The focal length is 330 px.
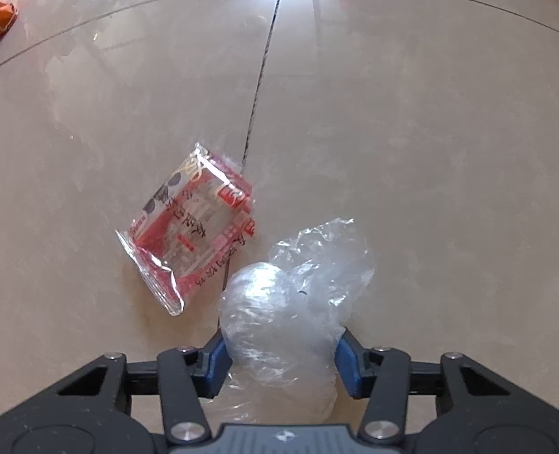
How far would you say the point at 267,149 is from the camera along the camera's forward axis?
7.25 inches

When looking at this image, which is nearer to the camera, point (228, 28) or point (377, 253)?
point (377, 253)

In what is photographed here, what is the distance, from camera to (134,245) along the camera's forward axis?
161mm

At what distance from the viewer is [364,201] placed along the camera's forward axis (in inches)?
6.68

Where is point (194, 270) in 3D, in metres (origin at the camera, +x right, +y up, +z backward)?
(-0.042, -0.021, -0.158)

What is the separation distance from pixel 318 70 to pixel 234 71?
5.6cm

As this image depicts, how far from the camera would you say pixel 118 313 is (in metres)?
0.164

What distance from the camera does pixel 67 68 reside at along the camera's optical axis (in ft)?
0.771

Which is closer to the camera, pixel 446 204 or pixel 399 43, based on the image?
pixel 446 204

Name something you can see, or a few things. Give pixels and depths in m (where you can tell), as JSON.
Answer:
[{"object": "crumpled clear bag", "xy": [289, 313]}, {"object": "red wrapper", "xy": [191, 228], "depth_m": 0.162}]

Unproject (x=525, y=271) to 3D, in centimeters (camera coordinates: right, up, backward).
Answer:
(14.1, -2.2, -15.0)

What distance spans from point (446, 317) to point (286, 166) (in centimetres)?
11.6

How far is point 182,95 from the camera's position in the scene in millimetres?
204

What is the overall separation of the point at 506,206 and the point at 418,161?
0.201 ft

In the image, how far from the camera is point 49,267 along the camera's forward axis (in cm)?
17.5

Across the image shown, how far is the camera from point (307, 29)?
21.7 centimetres

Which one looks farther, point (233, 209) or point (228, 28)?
point (228, 28)

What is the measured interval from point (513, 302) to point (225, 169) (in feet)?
0.575
